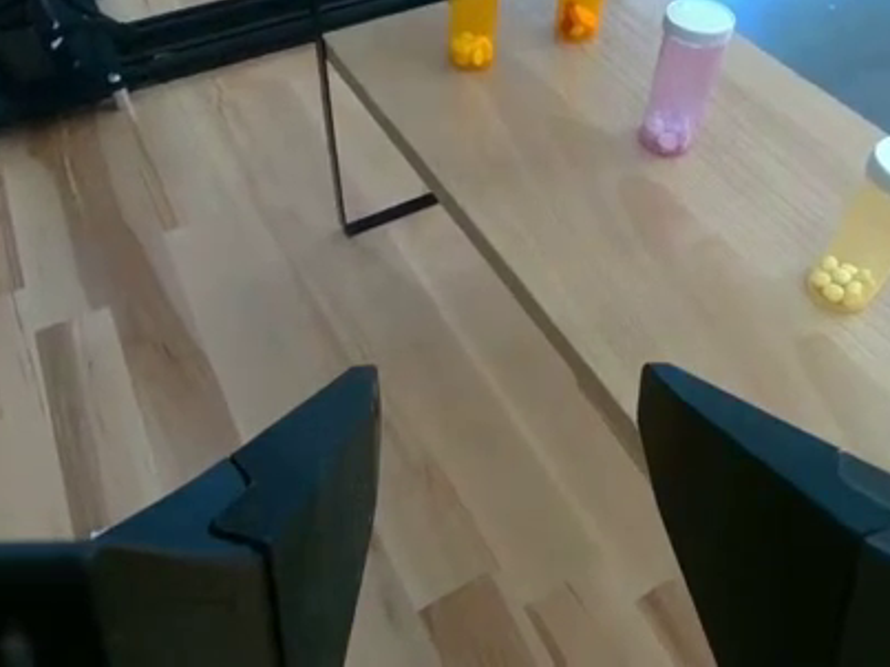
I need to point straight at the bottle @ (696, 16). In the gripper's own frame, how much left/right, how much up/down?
Right by 3.2 in, then up by 2.0 in
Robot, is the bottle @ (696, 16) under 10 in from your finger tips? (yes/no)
Yes
